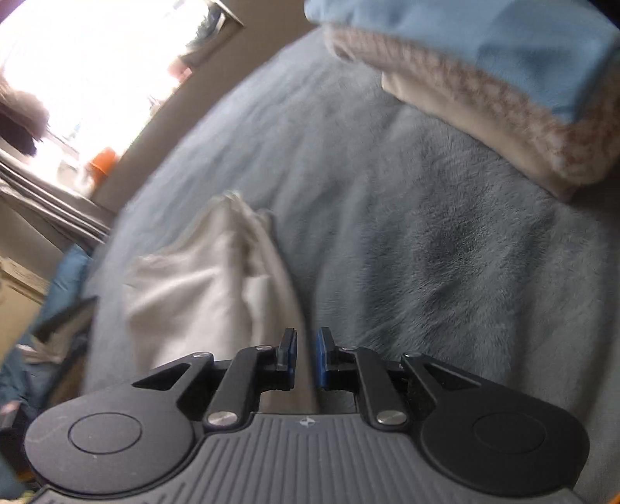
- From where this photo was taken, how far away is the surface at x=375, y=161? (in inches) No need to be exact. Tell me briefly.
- The range from the camera to the surface at x=375, y=161 is 10 inches.
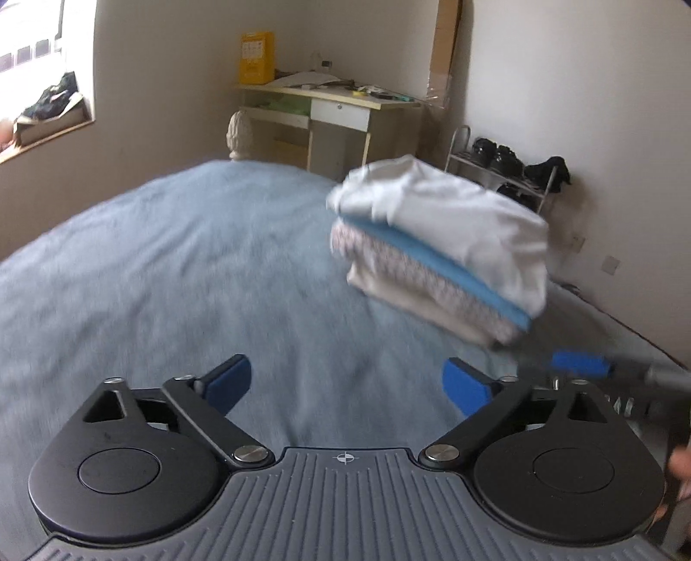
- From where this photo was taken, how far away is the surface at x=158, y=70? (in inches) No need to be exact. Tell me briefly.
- The range from the camera to the surface at x=158, y=70 is 38 inches.
